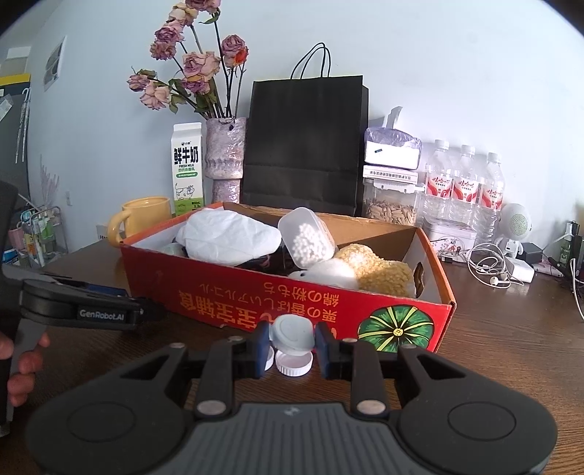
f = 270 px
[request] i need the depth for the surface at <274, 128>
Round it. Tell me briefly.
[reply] From the lens, the surface at <274, 128> is about 52 cm away.
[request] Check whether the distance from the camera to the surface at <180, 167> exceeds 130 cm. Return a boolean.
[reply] False
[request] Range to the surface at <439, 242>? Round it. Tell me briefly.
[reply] Measured from the camera, the surface at <439, 242> is 45 cm away.
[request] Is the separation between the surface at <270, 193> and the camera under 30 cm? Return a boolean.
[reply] False
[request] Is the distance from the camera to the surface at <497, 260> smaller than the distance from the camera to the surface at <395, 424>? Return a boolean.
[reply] False
